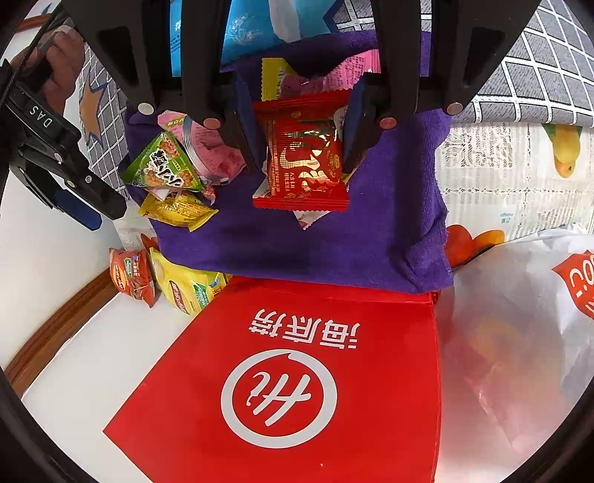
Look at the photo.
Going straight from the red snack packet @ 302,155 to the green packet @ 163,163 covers 0.143 metres.
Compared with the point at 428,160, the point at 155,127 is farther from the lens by 0.079 metres.
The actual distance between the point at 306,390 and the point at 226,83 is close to 0.176 metres.
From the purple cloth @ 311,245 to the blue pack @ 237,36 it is 0.199 metres.
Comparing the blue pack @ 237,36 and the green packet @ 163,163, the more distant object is the green packet.
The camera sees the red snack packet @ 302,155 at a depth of 0.108 metres.
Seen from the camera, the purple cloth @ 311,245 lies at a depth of 0.231 metres.
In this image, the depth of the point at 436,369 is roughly 0.116 metres.
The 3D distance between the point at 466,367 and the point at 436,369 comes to 0.058 metres.
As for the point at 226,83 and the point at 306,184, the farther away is the point at 306,184.
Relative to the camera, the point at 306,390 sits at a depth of 0.129 metres.
